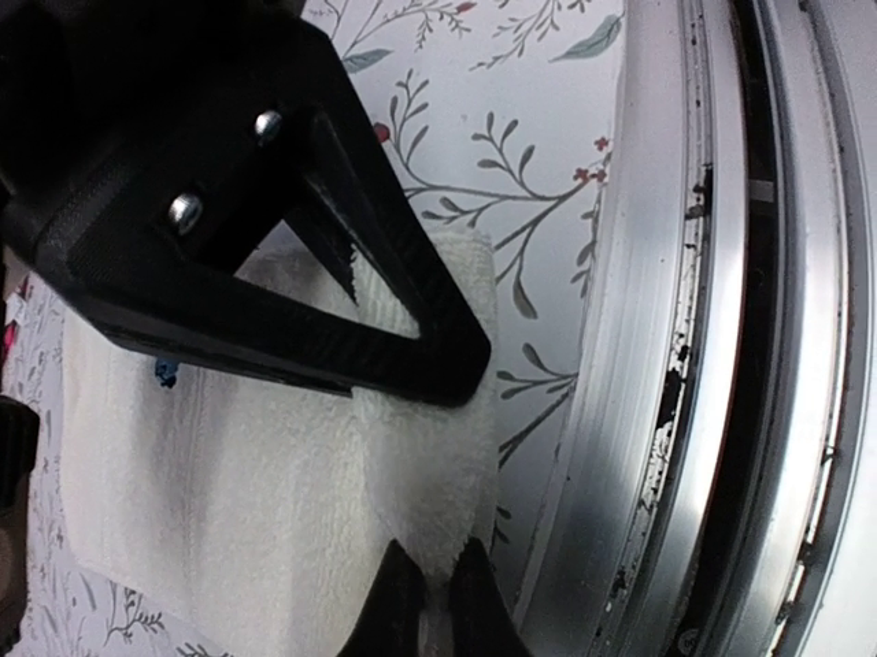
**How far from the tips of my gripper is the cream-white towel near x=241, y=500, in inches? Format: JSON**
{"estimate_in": 2.9}

